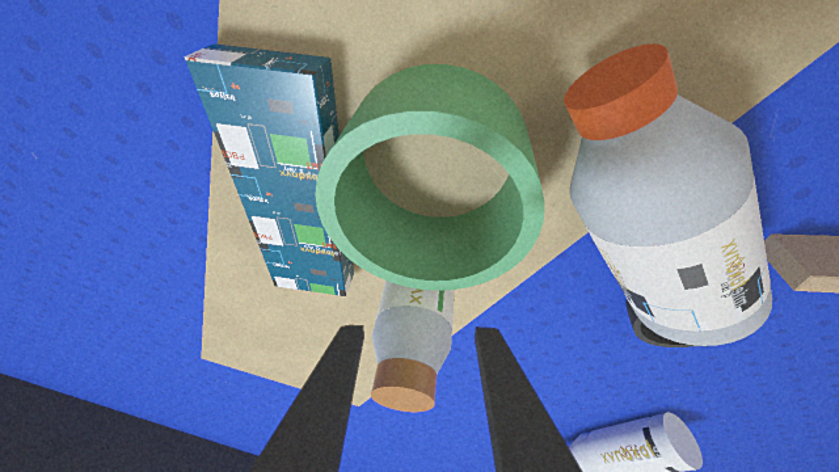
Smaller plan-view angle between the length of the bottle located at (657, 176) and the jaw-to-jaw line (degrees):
51 degrees
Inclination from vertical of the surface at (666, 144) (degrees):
56 degrees
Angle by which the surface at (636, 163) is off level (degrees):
33 degrees
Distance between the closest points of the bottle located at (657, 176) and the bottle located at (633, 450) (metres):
0.23m
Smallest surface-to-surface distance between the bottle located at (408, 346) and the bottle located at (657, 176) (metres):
0.08m
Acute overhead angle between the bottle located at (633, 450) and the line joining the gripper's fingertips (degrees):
62 degrees
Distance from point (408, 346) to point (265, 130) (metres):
0.12m
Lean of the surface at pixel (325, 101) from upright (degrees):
0 degrees
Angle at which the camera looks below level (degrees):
46 degrees
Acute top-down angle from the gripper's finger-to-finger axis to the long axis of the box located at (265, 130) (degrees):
86 degrees
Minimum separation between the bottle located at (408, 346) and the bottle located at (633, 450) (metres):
0.29m
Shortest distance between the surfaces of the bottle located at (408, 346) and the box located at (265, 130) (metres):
0.03m
